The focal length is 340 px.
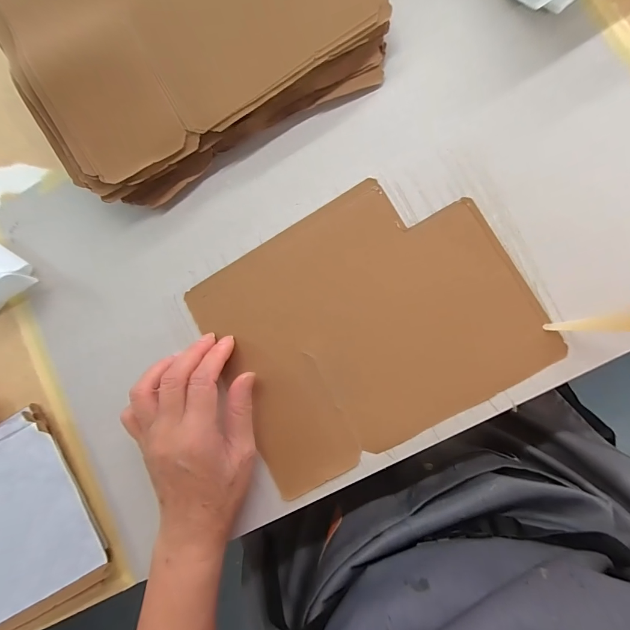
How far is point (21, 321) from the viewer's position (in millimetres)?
315

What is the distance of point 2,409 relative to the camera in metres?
0.31

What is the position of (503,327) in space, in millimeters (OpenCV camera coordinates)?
(146, 10, 264)

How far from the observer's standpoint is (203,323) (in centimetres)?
29.6

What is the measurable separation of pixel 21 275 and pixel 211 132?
0.685 ft

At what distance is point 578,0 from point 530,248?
7.58 inches

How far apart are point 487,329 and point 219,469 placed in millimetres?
228

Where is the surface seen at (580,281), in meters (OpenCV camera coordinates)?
(0.196, -0.025, 0.252)

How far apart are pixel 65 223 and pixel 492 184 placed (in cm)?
37.9

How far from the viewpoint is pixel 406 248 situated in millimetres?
277

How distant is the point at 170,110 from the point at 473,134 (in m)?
0.24

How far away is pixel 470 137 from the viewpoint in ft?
0.90

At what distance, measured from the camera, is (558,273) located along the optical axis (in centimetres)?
25.7

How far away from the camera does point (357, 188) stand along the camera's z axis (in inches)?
11.12

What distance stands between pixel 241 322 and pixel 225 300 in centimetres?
2.4

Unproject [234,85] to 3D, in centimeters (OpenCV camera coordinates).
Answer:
(-6.4, -18.3, 27.2)

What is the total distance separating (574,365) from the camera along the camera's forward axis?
0.25 m

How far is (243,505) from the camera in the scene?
26.9cm

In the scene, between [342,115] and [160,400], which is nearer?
[160,400]

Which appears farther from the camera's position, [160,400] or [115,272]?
[115,272]
